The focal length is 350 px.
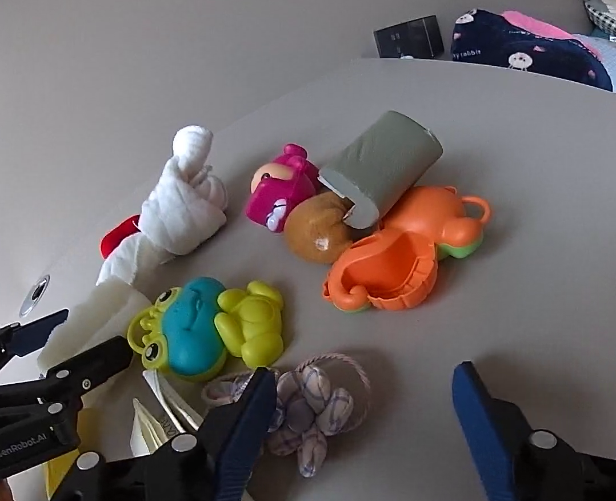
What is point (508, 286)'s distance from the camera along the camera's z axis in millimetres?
134

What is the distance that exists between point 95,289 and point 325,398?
16.1 centimetres

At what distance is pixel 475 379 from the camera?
0.09m

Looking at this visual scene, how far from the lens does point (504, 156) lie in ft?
0.66

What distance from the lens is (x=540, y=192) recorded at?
6.60 inches

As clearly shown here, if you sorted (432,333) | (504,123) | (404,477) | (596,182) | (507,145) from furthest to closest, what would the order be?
(504,123)
(507,145)
(596,182)
(432,333)
(404,477)

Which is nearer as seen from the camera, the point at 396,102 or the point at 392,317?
the point at 392,317

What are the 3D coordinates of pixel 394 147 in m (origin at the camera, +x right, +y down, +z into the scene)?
(0.036, -0.045, 0.145)

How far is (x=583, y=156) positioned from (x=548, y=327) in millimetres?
144

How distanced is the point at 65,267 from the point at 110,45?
0.26 m

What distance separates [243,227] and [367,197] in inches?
4.81

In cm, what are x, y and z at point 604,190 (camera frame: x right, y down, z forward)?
(17.0, -4.1, 15.0)

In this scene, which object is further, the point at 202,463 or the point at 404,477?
the point at 404,477

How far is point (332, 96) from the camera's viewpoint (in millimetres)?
389

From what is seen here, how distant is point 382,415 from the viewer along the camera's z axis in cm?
11.6

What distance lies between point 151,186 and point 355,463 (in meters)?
0.38

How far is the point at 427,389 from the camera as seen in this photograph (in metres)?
0.12

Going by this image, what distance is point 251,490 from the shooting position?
0.362 feet

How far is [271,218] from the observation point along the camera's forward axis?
19.7cm

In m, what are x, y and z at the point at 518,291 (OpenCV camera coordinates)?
(0.089, 0.016, 0.130)

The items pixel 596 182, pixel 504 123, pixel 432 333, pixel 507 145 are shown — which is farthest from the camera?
pixel 504 123

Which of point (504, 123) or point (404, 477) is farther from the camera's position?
point (504, 123)

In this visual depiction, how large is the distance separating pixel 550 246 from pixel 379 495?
0.440 feet
